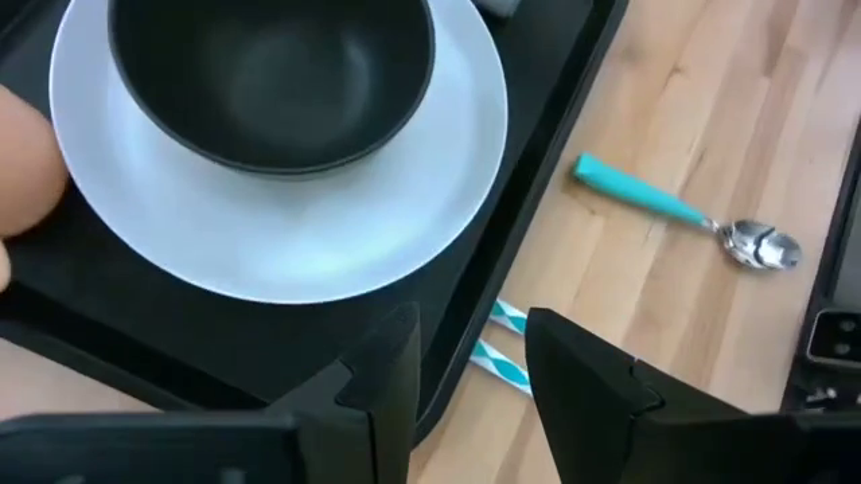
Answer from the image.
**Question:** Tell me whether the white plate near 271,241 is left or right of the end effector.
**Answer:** left

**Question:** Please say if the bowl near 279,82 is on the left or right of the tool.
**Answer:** left

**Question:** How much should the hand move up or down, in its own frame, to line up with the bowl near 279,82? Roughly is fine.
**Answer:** up: 59mm

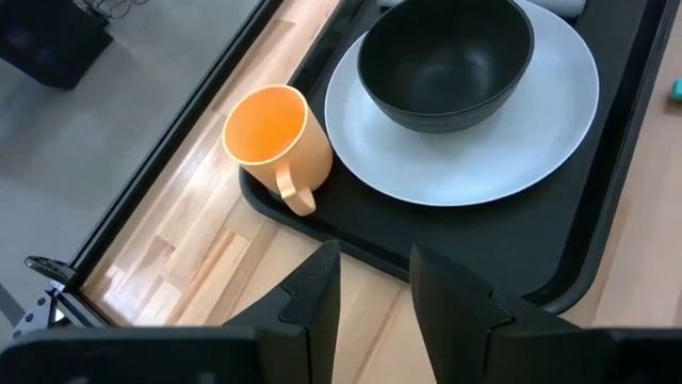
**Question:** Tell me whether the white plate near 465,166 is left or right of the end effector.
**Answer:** right

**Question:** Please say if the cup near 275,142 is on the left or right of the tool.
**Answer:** left

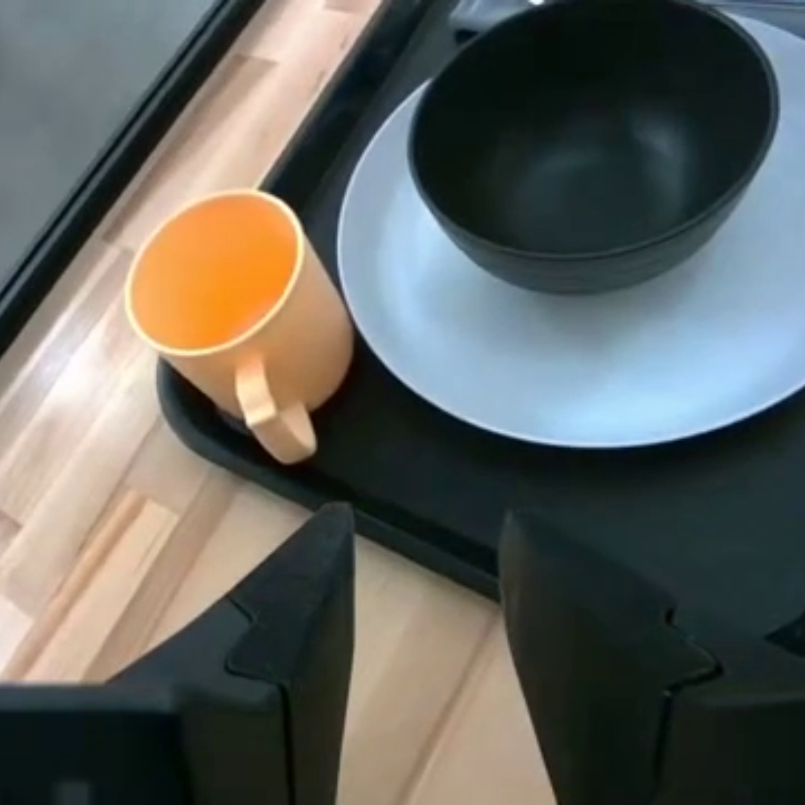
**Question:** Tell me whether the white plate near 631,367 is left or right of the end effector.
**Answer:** right

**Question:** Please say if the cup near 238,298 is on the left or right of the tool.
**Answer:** left

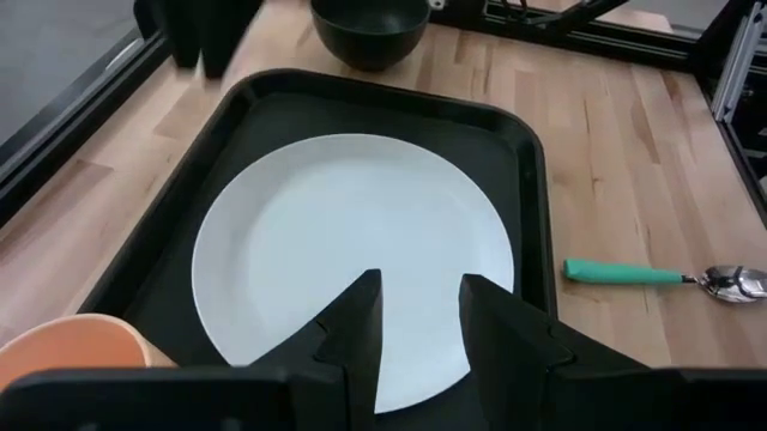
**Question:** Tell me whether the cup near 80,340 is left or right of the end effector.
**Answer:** left

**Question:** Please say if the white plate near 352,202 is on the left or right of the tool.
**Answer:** left

